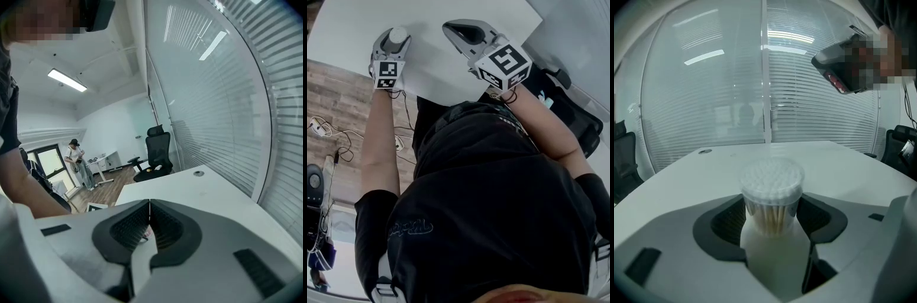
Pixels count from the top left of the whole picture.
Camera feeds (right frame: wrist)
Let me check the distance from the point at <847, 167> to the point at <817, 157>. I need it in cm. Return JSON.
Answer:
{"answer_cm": 10.0}
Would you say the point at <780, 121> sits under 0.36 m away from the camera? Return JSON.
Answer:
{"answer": false}
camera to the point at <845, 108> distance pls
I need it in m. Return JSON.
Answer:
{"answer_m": 0.447}
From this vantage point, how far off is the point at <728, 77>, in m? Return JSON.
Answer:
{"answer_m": 0.372}
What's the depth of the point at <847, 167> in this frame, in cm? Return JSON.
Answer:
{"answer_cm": 19.4}
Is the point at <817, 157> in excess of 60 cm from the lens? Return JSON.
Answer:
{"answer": false}
